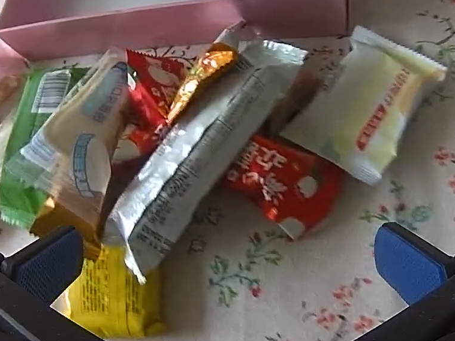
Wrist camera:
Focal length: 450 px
Does nudging the silver packet at 205,156 on its right side, as the camera sees it, move it farther or closer, relative to the cream packet at 379,108?
Farther

Tap the cream packet at 379,108 on its side nearest the silver packet at 205,156. Does it scoot right or left as the camera sees it?
Right

